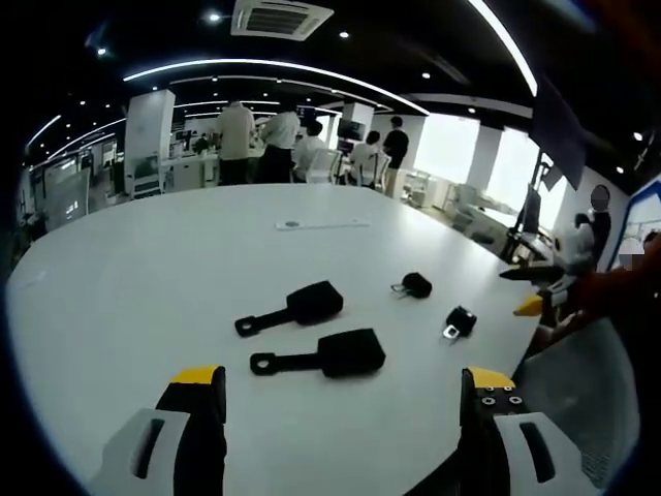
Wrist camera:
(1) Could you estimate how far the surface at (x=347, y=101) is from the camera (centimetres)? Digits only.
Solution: 473.2
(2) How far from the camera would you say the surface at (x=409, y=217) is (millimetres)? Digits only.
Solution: 878
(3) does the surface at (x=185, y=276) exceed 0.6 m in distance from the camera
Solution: nope
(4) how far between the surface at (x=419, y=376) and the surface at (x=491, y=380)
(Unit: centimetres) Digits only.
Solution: 20.2
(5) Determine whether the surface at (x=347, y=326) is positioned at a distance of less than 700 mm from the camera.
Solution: yep
